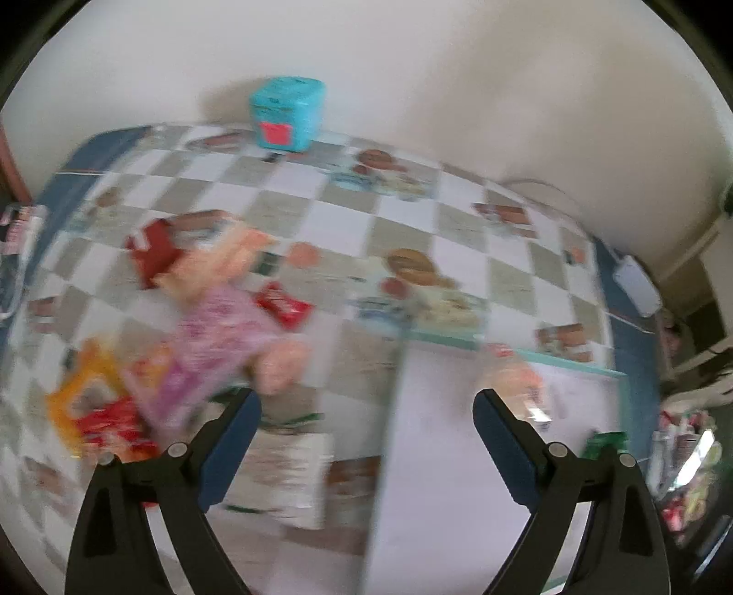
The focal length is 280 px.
Going by depth from the camera, is the teal box near (287, 112) the nearer one relative to point (287, 527)?
[A] Yes
[B] No
Answer: [B]
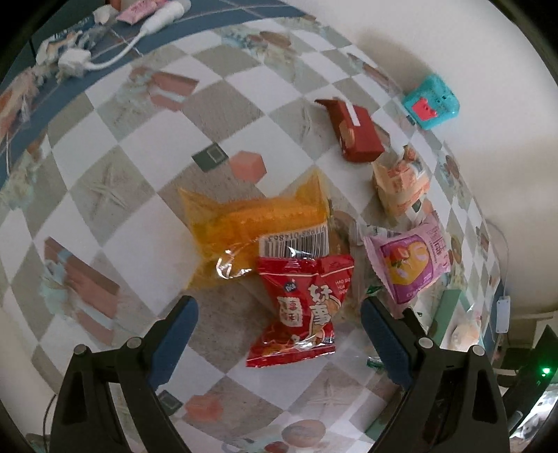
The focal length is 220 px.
Going by depth from the camera, is the orange packet near (258, 223) the nearer one relative to the pink packet near (407, 265)?
[A] No
[B] Yes
Answer: [B]
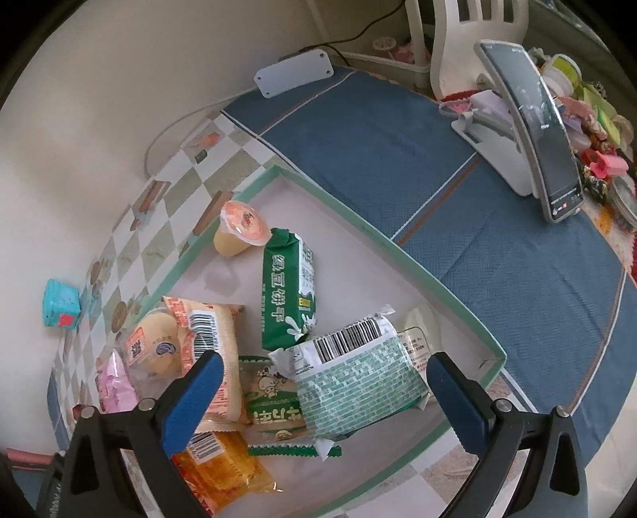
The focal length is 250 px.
Going by depth from the camera, is the stand near (494, 154) the nearer one relative to the green-patterned pack near (358, 382)?
[A] No
[B] Yes
Answer: [A]
